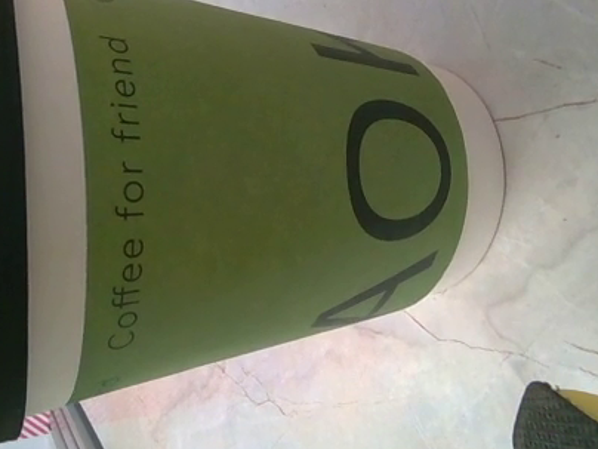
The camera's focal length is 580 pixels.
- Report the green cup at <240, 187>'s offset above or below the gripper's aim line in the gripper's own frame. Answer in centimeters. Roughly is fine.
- Up 4cm
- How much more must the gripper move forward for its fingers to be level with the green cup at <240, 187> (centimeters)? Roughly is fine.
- 1cm
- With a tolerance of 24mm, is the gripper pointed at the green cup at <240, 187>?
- No
